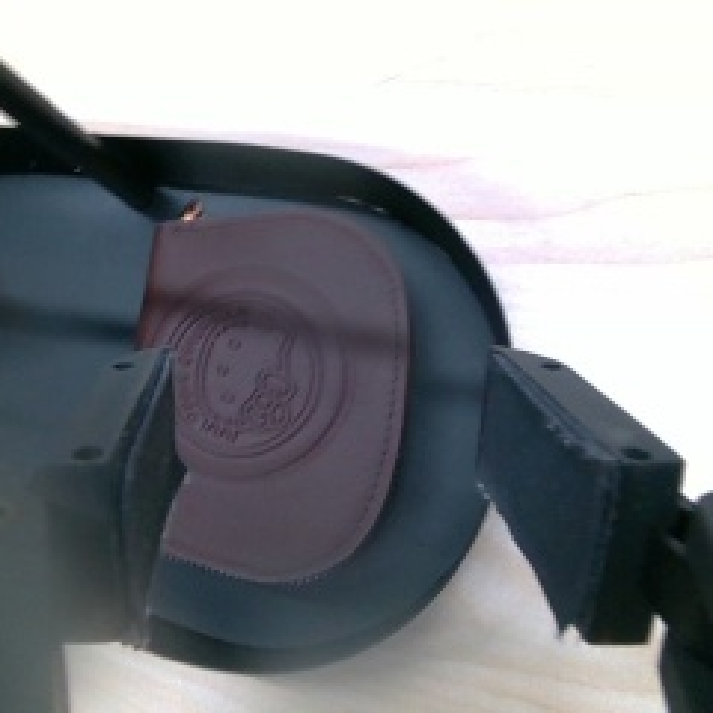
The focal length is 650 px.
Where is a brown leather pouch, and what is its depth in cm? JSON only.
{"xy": [283, 396], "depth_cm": 19.2}
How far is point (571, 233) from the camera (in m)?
0.20
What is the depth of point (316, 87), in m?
0.24
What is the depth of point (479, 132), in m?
0.21
